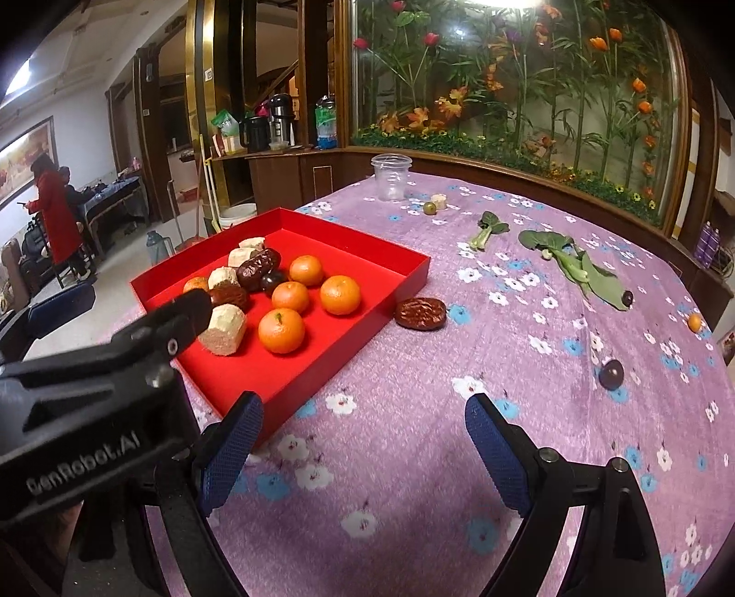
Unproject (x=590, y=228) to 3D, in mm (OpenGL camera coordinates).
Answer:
(523, 203, -469)

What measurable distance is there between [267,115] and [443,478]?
2101 mm

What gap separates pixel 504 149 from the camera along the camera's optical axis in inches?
41.48

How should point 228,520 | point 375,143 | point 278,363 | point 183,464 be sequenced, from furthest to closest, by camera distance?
point 375,143, point 278,363, point 228,520, point 183,464

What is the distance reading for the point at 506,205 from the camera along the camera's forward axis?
53.5 centimetres

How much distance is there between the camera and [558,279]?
0.997 ft

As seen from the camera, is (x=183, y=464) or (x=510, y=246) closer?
(x=183, y=464)

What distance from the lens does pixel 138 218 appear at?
2.806 m

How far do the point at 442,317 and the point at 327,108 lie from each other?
1.502 metres

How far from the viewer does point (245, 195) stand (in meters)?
1.992

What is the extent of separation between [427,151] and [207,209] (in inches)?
68.43

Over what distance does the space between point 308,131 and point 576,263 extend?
1.566 metres

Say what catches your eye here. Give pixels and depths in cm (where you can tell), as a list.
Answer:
- dark plum (611, 374)
- small orange (694, 323)
- green fruit (431, 207): 44.9 cm
- red tray (396, 279)

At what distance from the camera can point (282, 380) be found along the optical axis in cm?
19.8

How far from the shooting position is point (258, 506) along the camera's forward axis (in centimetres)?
12.7

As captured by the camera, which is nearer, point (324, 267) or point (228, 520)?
point (228, 520)

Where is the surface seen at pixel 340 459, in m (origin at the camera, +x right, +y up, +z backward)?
(-0.014, -0.086, -0.155)

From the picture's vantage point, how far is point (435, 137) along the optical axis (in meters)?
1.164
